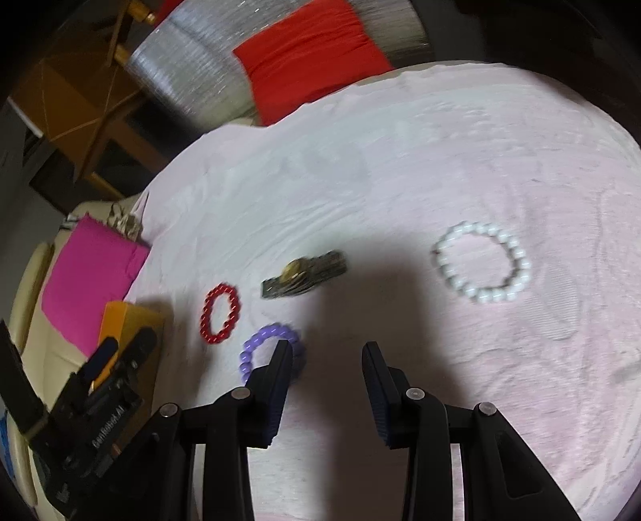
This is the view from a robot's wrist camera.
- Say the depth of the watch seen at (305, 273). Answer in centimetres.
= 17.9
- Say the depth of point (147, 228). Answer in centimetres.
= 59.3
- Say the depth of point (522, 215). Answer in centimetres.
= 13.1
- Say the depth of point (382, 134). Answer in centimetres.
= 24.0
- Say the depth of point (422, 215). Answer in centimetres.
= 17.0
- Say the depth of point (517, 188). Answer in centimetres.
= 13.8
